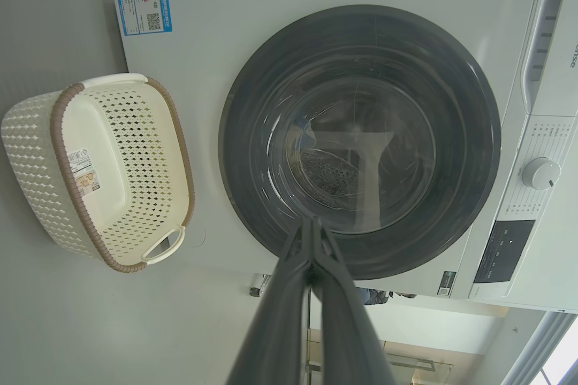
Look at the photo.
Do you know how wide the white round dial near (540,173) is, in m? 0.051 metres
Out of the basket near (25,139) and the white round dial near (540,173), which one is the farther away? the white round dial
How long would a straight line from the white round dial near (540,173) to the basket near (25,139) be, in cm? 68.8 centimetres
